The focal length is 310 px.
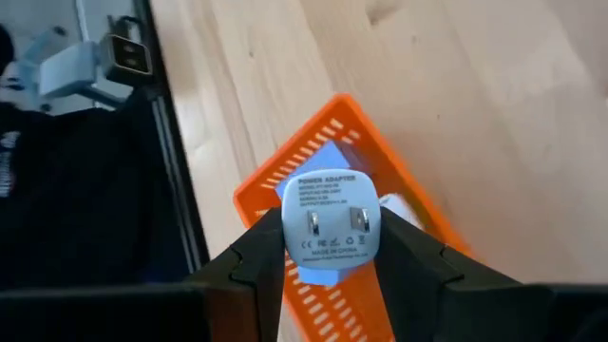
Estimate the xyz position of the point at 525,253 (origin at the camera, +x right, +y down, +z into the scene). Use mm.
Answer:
(130, 49, 179)

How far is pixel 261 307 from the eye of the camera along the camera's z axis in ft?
0.216

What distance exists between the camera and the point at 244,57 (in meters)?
0.302

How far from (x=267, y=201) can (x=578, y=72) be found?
8.03 inches

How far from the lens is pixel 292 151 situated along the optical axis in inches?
8.09

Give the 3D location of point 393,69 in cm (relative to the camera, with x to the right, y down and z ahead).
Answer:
(6.7, -7.2, 22.5)

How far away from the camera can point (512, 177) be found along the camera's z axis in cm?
18.4

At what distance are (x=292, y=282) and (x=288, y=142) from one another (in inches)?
3.63

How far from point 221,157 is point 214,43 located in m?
0.123

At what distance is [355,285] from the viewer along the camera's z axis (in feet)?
0.752

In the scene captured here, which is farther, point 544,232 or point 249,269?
point 544,232

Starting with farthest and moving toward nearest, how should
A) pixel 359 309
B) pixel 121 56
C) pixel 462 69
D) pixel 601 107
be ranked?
1. pixel 121 56
2. pixel 359 309
3. pixel 462 69
4. pixel 601 107

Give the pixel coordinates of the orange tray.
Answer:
(381, 171)

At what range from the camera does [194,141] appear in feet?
1.106

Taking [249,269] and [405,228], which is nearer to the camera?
[249,269]

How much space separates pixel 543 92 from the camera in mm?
178

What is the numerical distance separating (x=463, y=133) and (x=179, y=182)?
28.3cm

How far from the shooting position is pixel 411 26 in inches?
8.62

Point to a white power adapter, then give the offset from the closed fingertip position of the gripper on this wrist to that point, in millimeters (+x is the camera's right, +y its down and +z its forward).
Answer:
(332,221), offset (-2, -2, -15)
